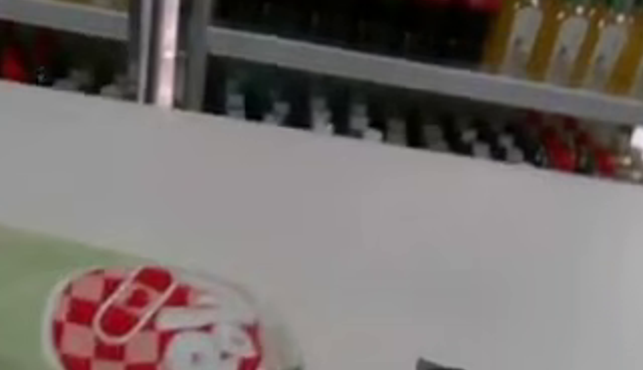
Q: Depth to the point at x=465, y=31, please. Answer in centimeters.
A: 103.9
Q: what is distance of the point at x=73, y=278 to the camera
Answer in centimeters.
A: 25.1
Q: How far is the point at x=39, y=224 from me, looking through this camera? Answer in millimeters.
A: 341
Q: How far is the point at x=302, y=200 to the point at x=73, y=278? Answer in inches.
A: 7.2
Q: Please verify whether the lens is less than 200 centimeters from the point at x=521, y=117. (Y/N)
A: Y
